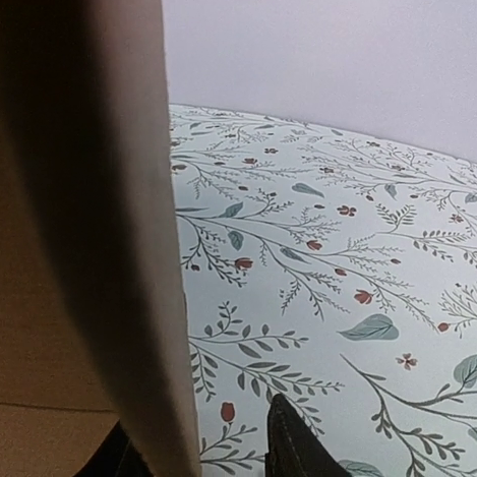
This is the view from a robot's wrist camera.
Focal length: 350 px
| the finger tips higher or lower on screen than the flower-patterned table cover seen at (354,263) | Lower |
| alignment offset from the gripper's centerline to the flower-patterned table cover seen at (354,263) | Right by 0.099 meters; down by 0.021 meters |
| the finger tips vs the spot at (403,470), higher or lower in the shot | Higher |
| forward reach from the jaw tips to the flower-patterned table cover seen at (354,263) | 0.120 meters |
